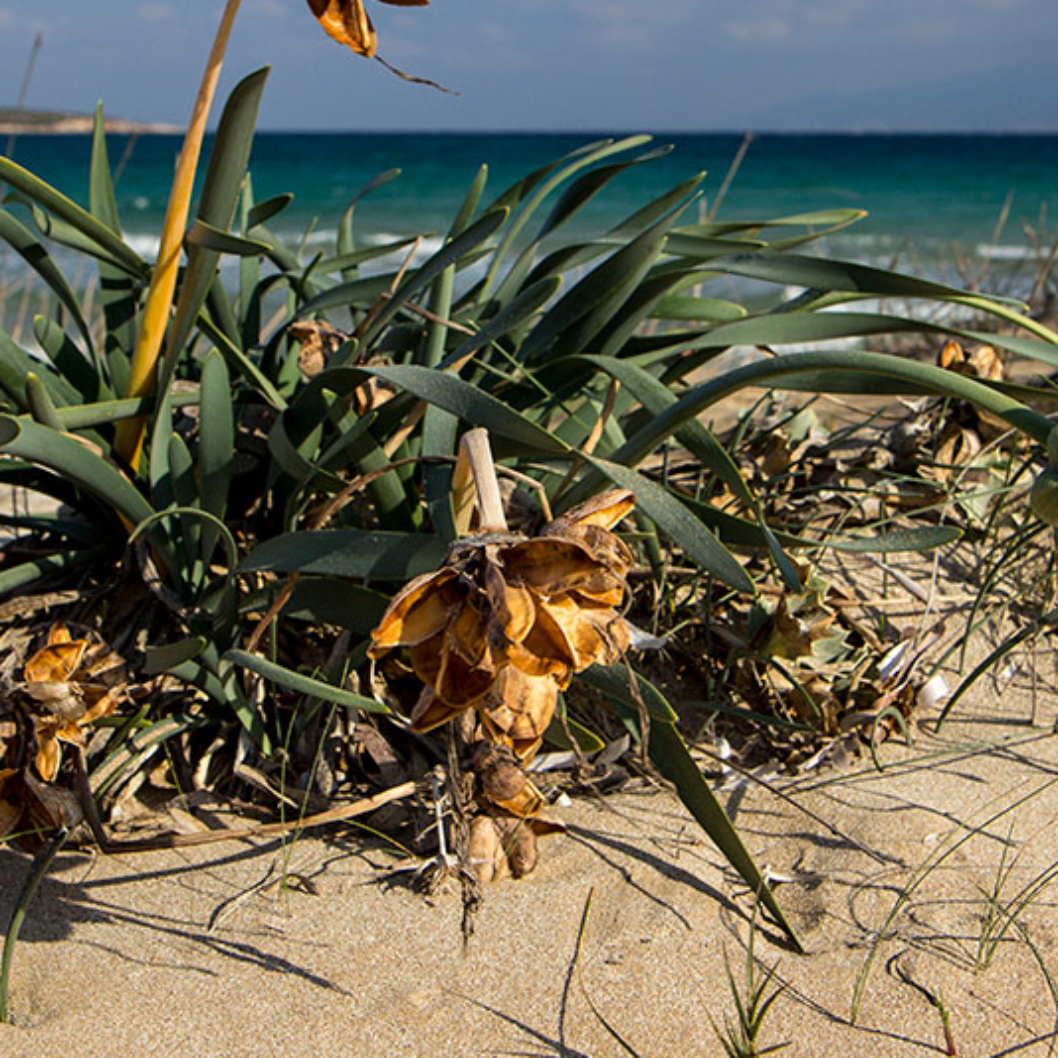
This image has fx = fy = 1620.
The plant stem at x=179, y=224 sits 553 millimeters from the camera.
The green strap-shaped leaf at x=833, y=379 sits 504 millimeters from the camera.
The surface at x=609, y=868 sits 558 millimeters from the camera.
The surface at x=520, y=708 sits 407 millimeters from the camera.
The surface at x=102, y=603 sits 621 millimeters from the camera.
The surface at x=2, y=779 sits 518 millimeters from the camera.
